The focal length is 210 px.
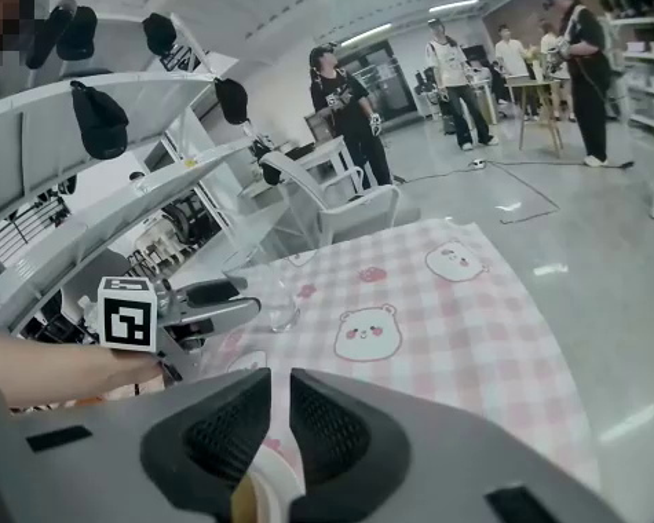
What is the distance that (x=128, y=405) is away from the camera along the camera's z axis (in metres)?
0.044

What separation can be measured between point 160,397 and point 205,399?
2.0cm

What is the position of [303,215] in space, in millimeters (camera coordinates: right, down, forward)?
(-156, -320, 1410)

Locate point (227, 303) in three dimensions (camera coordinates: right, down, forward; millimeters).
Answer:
(-117, 51, 225)

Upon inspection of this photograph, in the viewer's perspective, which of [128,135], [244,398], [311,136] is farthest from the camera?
[311,136]

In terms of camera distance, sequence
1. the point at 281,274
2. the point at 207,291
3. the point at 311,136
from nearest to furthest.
the point at 207,291 < the point at 281,274 < the point at 311,136

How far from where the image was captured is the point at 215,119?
3.620m

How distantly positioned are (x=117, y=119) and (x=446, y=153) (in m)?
3.263

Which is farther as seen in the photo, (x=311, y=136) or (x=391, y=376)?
(x=311, y=136)

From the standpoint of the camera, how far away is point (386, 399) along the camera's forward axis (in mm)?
76

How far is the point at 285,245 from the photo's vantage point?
159.7 centimetres

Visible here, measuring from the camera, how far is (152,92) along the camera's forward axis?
0.547 metres

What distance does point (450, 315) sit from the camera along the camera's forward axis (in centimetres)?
21.7

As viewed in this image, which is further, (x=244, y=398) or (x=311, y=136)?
(x=311, y=136)

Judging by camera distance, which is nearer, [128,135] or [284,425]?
[284,425]

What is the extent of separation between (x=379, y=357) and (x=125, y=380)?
0.311 metres

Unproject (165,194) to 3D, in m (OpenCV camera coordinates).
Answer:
(-0.784, -0.346, 0.811)

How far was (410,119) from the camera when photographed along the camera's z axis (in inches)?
170.12

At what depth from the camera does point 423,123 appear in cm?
450.4

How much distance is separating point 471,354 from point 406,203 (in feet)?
2.687

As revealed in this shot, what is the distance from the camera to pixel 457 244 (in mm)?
294

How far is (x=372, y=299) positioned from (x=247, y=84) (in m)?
5.385

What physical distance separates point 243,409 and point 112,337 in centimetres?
19.7
